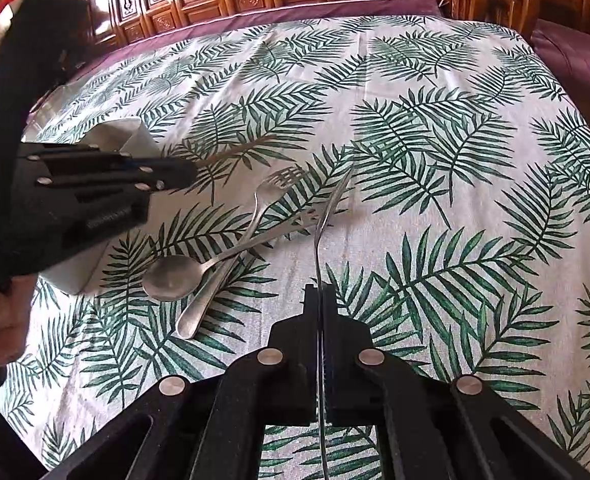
Question: Tell me how far into the scene the spot at (x=74, y=135) sits, measured from the camera. I need it in cm.
Answer: About 47.1 centimetres.

Question: If I'm looking through this camera, how far away is the spot at (x=361, y=421), in cm?
Answer: About 7.0 centimetres.

Question: Between the spot at (x=342, y=375) and the spot at (x=238, y=252), how far is it, in cm?
Answer: About 17.7 centimetres.

Question: hey which is further back, the spot at (x=254, y=405) or the spot at (x=495, y=113)
Answer: The spot at (x=495, y=113).

Question: How far from the spot at (x=495, y=113) is the spot at (x=254, y=405), in cm?
Answer: About 36.1 centimetres.

Question: Which is closer: the spot at (x=342, y=375), the spot at (x=363, y=251)?
Answer: The spot at (x=342, y=375).

Question: I want to know how far the spot at (x=238, y=252) is from the camera. I need it in cm.
Answer: About 24.4 centimetres.

